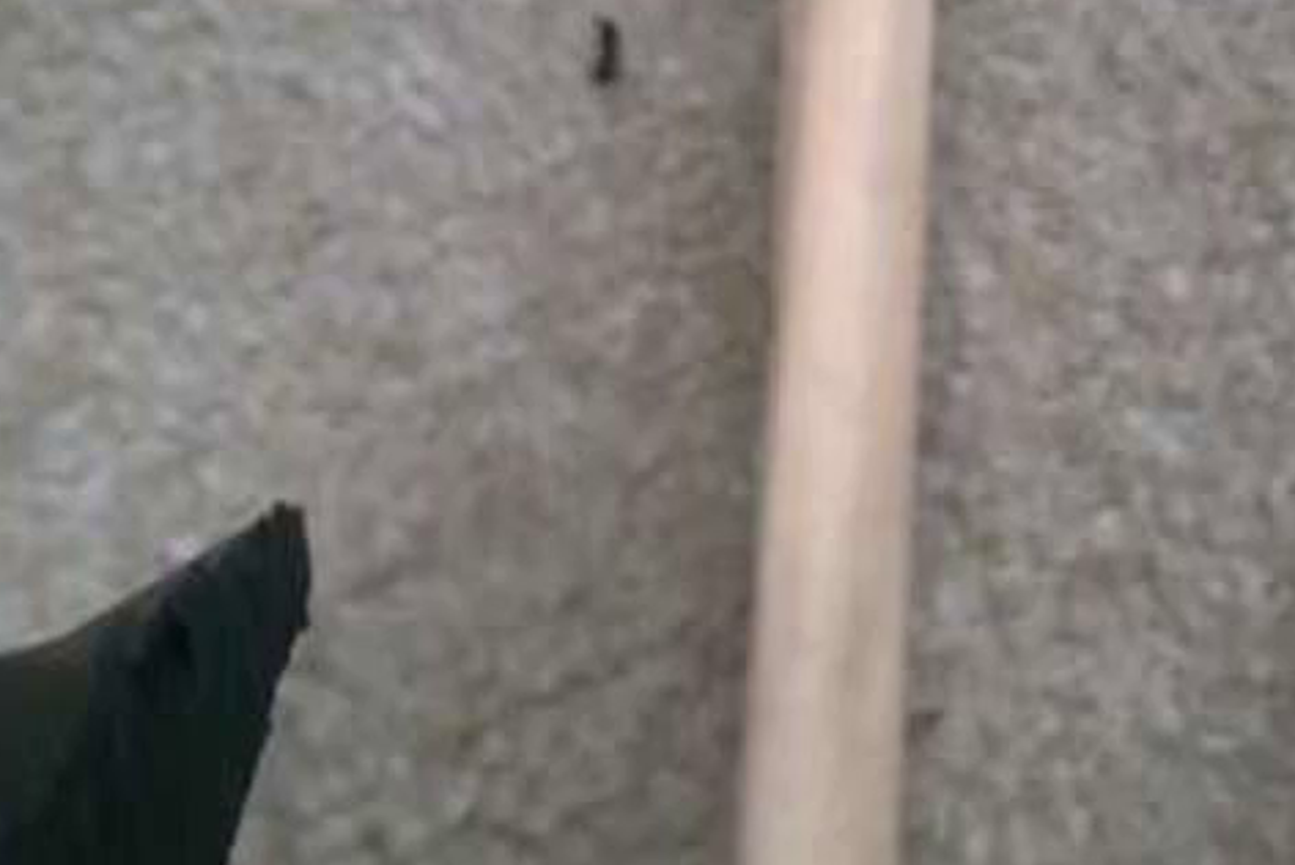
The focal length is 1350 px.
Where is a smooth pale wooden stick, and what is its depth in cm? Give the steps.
Location: (827, 481)
Opposite edges: (760, 494), (911, 501)
Size in the image = sqrt((911 - 760)^2 + (501 - 494)^2) = 151 px
Physical size: about 1.3 cm
Depth = focal length * physical size / size in the image = 1350 * 1.3 / 151 = 11.6 cm
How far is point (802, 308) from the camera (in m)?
0.12
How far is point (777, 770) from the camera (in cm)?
11.0
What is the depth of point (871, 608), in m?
0.11
